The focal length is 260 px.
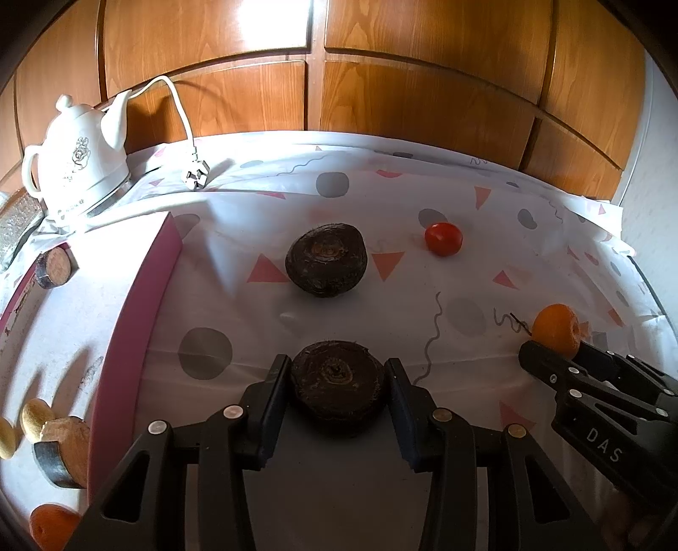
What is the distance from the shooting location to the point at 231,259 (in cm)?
16.1

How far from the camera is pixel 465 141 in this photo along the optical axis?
1.085 feet

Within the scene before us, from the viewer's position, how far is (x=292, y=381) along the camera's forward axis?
3.95 inches

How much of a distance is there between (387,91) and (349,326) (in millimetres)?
347

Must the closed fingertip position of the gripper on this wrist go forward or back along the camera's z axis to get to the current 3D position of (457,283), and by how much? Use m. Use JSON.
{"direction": "forward", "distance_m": 0.042}

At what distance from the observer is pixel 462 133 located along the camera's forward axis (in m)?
0.321

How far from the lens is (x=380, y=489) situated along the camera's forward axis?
81 mm

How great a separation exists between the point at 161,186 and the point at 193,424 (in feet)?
1.028

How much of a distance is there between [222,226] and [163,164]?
0.253 metres

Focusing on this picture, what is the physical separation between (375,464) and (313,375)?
0.046 m

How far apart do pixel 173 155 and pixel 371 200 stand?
0.991 feet

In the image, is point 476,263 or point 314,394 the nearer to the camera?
point 314,394

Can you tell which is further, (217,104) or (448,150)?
(448,150)

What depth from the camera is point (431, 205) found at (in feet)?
0.759

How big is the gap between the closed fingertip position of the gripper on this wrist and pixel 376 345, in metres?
0.023

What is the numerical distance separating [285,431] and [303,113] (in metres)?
0.386

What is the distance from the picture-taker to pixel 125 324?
9.1 cm

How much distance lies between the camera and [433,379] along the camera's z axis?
0.392ft

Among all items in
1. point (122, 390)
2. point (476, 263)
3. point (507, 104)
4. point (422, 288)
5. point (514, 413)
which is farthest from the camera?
point (507, 104)

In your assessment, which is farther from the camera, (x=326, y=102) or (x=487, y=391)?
(x=326, y=102)

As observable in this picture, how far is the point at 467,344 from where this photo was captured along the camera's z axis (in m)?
0.136

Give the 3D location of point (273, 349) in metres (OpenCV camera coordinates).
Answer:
(-0.030, 0.026, 0.122)

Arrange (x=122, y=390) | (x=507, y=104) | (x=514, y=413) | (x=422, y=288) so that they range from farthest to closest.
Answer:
(x=507, y=104) → (x=422, y=288) → (x=514, y=413) → (x=122, y=390)

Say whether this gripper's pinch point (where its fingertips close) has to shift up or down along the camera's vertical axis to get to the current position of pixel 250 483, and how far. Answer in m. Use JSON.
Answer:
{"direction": "down", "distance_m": 0.039}

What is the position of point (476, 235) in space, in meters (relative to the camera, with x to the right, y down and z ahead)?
(0.133, -0.057, 0.218)

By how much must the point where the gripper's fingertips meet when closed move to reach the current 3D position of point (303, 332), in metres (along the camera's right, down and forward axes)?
(-0.017, -0.016, 0.000)

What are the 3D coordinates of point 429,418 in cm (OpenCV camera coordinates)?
(2.9, 3.9, 7.2)
